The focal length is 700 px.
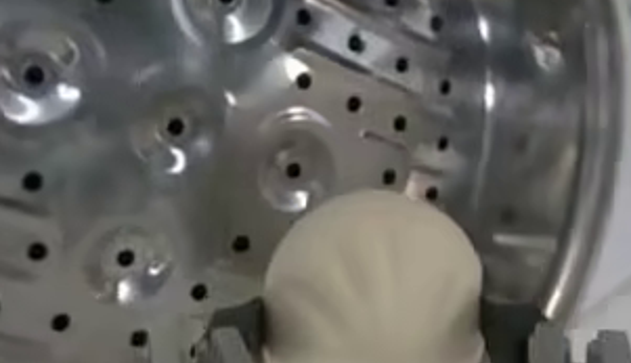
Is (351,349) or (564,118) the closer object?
(351,349)

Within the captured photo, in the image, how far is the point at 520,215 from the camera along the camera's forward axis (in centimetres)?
28.9

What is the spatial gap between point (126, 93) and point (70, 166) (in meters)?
0.032

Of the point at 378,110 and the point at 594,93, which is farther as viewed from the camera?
the point at 378,110

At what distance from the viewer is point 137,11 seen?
243 mm

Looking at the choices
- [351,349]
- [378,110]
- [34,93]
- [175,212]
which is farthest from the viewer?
[378,110]

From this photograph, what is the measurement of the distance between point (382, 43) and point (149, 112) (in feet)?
0.330

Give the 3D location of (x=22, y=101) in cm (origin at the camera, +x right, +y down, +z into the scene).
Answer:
(-9.7, -2.7, 23.3)

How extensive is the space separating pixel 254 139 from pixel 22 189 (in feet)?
0.276

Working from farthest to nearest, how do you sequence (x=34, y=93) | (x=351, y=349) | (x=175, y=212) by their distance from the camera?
(x=175, y=212), (x=34, y=93), (x=351, y=349)

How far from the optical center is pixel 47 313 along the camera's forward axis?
0.252 metres

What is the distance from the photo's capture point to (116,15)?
0.787ft

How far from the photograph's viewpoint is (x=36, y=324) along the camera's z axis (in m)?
0.251

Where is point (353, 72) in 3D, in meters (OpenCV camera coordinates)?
(0.016, -0.045, 0.285)

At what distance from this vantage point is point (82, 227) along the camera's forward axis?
250mm

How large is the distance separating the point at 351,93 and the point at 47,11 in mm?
119

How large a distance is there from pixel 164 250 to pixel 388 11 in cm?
13.2

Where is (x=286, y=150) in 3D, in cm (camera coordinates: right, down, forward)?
(-1.1, -1.3, 27.7)

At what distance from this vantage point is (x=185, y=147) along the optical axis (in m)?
0.260

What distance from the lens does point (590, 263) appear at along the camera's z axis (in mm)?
260

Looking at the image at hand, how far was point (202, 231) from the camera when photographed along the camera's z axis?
26.9cm

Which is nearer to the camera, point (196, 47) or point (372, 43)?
point (196, 47)

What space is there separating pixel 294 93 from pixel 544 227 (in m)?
0.113
